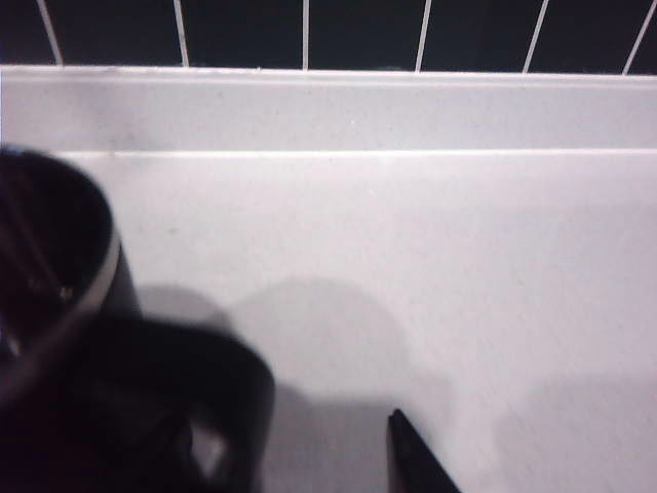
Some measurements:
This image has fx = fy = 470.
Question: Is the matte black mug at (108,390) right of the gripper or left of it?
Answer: left

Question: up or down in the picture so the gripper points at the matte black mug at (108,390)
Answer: up

